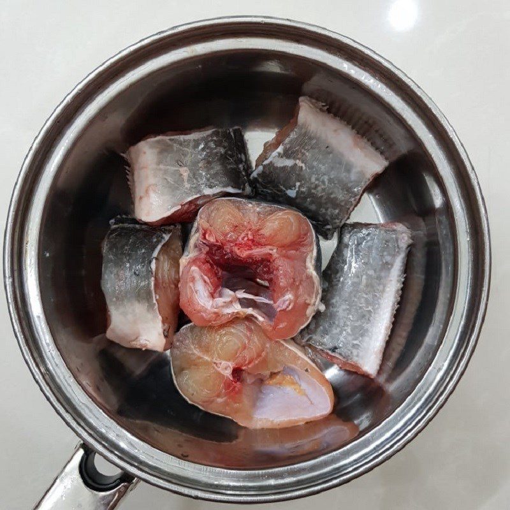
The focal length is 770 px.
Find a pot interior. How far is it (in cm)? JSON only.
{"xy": [109, 196], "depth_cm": 33.6}
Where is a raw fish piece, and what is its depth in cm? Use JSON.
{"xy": [248, 376], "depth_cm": 32.8}
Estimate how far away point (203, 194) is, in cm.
32.3
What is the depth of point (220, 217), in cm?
31.2
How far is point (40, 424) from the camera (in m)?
0.356
